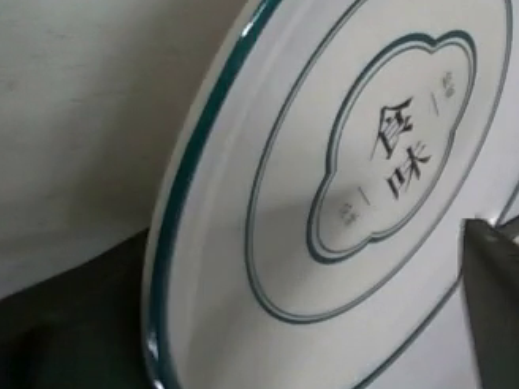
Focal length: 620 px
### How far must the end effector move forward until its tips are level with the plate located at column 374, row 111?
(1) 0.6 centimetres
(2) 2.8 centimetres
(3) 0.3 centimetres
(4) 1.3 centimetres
(2) 2.8 centimetres

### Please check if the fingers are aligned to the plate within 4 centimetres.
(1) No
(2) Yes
(2) Yes

